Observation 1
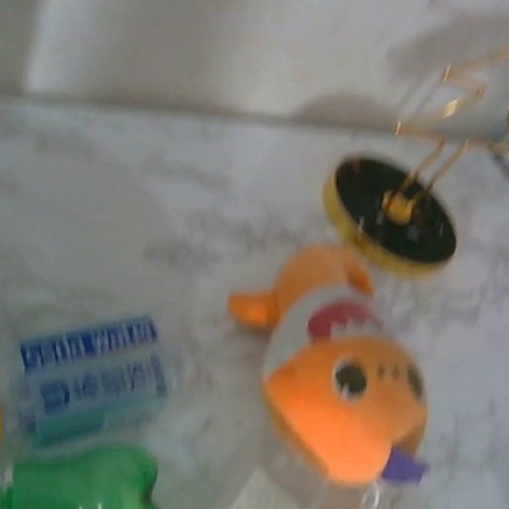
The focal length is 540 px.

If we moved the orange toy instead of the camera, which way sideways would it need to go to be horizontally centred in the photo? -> left
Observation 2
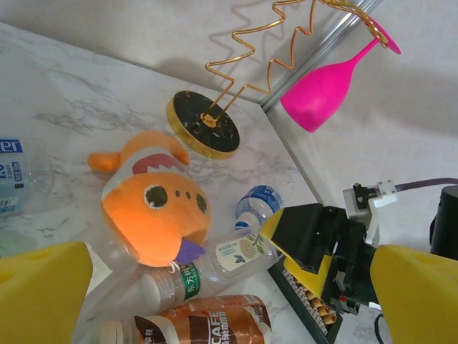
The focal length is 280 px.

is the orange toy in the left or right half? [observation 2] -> left
